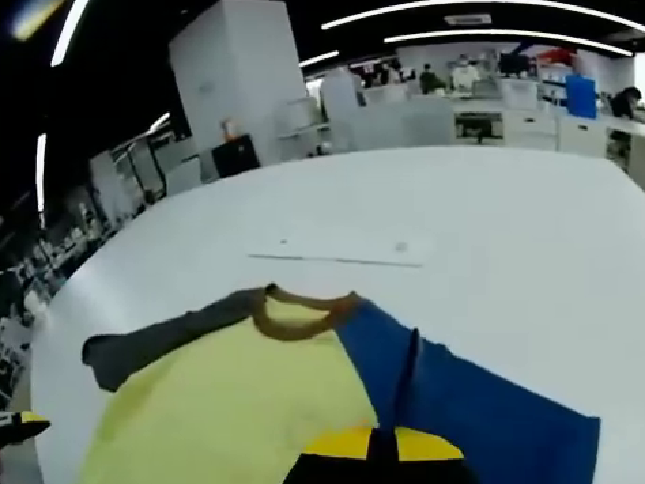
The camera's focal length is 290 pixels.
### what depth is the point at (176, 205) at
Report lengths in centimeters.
123.7

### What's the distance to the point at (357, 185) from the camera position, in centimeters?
63.8

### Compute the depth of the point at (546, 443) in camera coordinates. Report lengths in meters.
0.099

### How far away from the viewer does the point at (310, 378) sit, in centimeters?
22.5

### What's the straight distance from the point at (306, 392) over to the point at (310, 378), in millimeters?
14

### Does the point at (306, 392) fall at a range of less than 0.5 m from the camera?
yes

